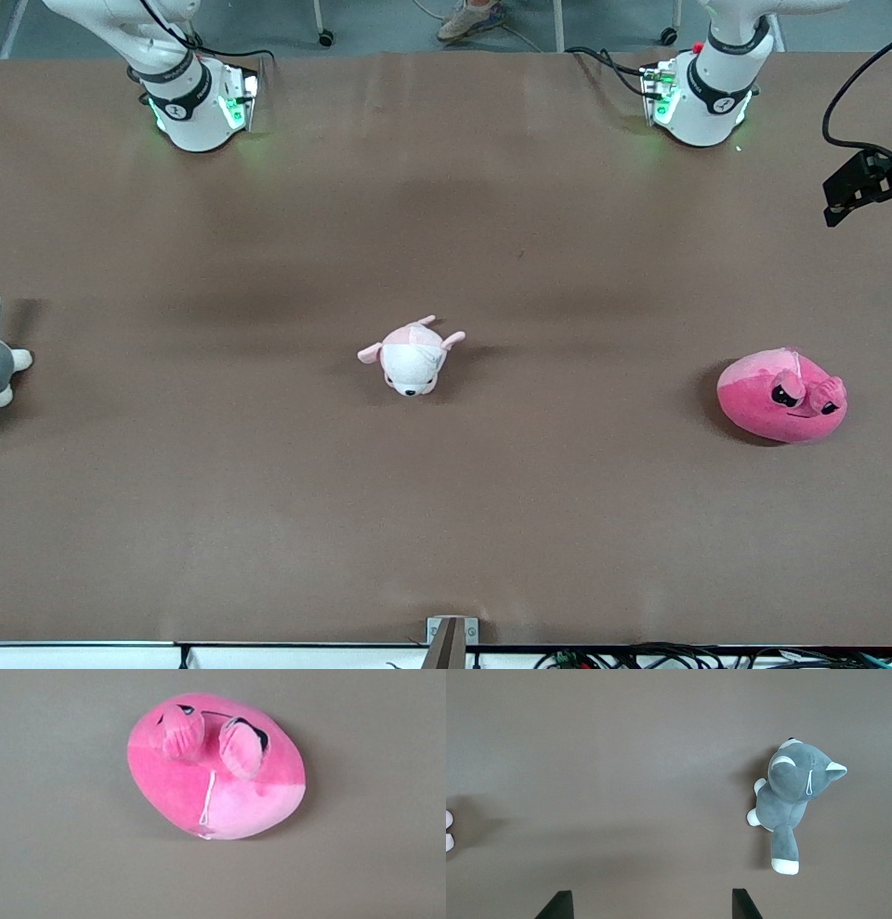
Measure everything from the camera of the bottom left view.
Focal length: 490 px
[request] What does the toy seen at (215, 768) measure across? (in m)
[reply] 0.167
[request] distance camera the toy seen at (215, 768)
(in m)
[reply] 0.458
